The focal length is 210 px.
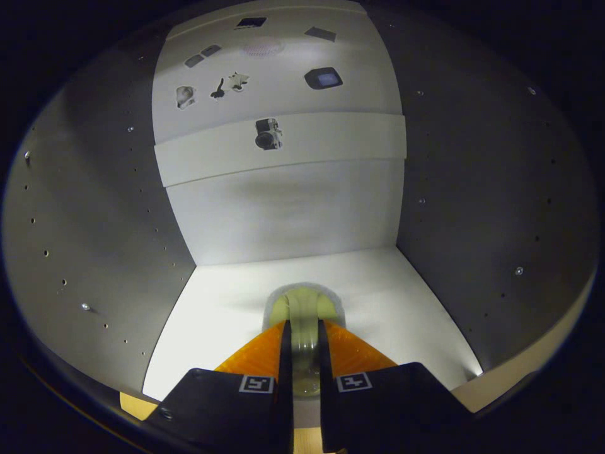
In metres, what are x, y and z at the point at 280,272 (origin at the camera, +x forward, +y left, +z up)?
(0.300, 0.033, -0.077)

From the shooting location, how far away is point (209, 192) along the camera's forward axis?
26.3 cm

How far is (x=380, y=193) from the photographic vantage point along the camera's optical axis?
281mm

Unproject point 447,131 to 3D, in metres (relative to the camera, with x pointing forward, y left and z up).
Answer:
(0.151, -0.148, 0.115)

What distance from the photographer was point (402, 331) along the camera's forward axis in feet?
0.584

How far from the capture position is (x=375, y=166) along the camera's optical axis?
26.0cm

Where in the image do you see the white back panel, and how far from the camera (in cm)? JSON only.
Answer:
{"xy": [287, 214], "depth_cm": 29.0}

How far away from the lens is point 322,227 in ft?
0.999

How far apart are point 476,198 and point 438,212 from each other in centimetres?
6.8

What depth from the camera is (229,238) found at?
0.302 metres

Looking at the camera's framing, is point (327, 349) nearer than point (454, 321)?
Yes

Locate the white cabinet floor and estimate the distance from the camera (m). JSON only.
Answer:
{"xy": [211, 302], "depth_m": 0.243}

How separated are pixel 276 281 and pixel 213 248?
0.397ft

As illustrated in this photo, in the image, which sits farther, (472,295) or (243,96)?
(243,96)

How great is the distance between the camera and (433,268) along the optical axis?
0.730 feet

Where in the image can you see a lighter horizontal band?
[337, 145]

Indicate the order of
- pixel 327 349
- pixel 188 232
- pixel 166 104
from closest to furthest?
pixel 327 349
pixel 166 104
pixel 188 232

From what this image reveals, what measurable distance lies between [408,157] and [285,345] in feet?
0.938

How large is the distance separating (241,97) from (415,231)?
315 millimetres

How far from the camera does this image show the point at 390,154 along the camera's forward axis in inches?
9.86
